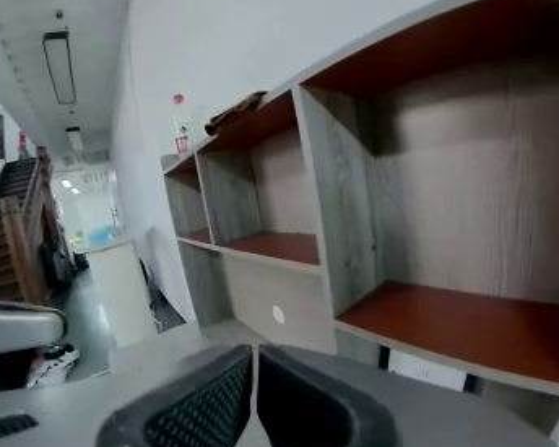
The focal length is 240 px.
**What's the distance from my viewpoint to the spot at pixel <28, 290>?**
1547 millimeters.

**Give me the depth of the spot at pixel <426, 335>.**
223 millimeters.

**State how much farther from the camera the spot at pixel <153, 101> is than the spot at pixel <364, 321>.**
855 millimeters.

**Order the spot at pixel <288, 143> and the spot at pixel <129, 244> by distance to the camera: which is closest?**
The spot at pixel <288, 143>.

